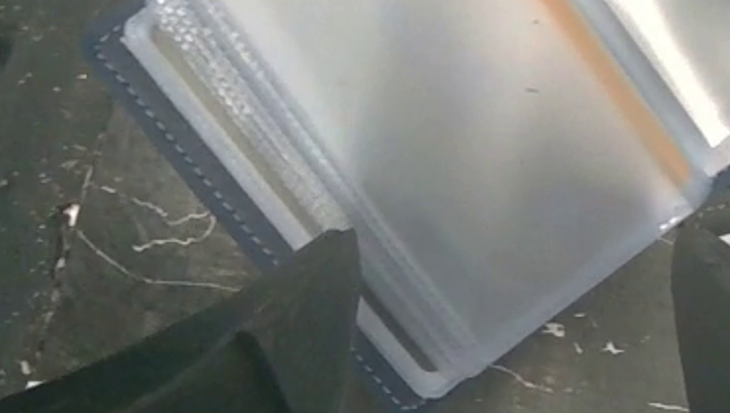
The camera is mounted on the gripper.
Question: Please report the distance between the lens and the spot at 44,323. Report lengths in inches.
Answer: 7.8

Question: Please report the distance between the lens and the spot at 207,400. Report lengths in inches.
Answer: 3.4

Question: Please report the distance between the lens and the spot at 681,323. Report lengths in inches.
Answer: 5.2

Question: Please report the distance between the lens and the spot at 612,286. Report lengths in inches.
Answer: 7.1

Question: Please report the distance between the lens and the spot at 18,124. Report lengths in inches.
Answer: 7.6

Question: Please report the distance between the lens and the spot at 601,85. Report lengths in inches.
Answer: 6.0

